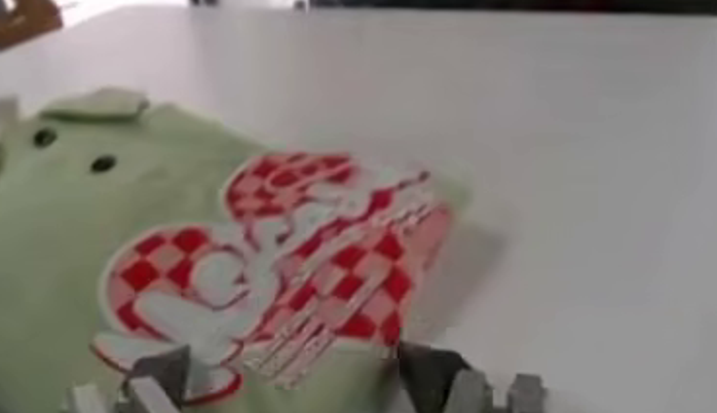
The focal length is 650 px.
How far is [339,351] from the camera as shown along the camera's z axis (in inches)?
9.15

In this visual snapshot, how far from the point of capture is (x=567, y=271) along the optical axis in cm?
27.4

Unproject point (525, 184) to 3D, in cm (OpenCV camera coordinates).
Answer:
(8.2, -1.1, 33.7)

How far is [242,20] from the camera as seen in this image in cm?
66.4

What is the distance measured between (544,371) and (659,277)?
0.235 ft

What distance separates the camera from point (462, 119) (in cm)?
40.6

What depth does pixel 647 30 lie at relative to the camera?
1.602 feet

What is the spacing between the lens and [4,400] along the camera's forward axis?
0.21m

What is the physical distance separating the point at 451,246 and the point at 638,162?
0.378 feet

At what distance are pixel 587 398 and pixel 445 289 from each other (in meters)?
0.07

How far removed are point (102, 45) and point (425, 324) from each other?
54.6cm

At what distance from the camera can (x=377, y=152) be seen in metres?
0.38

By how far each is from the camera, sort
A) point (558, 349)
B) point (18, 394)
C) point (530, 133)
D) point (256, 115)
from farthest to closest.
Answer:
point (256, 115) > point (530, 133) > point (558, 349) > point (18, 394)

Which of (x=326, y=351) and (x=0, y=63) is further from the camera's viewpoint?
(x=0, y=63)

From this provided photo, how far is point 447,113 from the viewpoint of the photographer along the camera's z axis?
41.7cm

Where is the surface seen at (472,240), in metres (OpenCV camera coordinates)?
(0.050, 0.016, 0.300)

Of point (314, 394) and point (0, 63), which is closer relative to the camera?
point (314, 394)
